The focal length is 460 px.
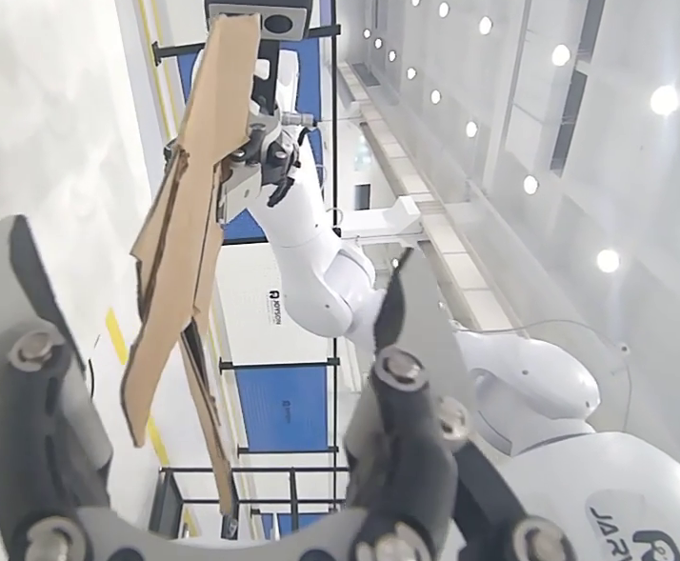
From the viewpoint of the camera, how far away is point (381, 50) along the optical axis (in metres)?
7.368

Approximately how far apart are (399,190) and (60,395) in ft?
23.327

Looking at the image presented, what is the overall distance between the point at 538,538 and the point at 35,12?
1.527ft

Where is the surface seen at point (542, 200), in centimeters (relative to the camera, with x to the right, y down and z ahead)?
(225.9, -91.9, 573.5)

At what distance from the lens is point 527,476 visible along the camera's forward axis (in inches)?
18.56

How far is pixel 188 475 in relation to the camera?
9.000 feet

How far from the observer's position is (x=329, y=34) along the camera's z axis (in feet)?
9.045

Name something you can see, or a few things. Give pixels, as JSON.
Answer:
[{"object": "carton", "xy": [190, 190]}]

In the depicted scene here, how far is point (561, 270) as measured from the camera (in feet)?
18.516

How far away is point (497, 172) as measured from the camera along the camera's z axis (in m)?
6.216

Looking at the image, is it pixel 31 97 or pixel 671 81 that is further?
pixel 671 81

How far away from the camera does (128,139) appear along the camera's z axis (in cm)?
56.8

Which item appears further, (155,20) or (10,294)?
(155,20)

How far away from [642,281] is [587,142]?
4.711 ft

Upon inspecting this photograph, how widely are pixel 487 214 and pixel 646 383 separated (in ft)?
8.345

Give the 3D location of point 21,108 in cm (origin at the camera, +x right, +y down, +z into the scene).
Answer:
(-24.9, -13.7, 30.7)

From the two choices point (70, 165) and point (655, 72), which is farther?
point (655, 72)

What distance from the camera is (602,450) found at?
0.488 metres
